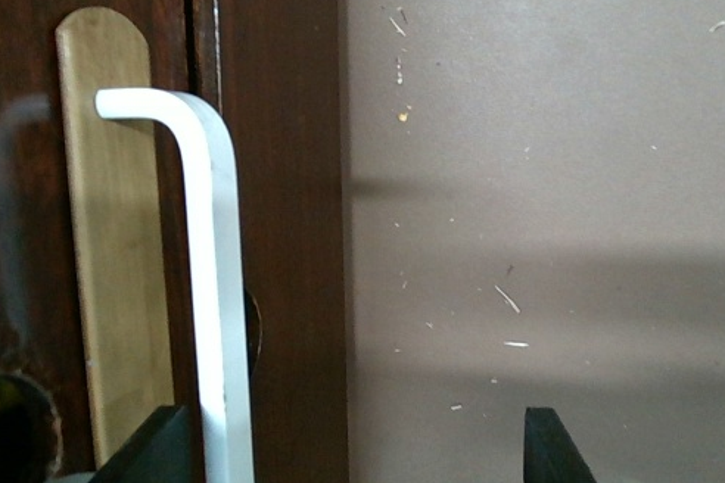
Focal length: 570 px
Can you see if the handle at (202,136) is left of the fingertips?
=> yes
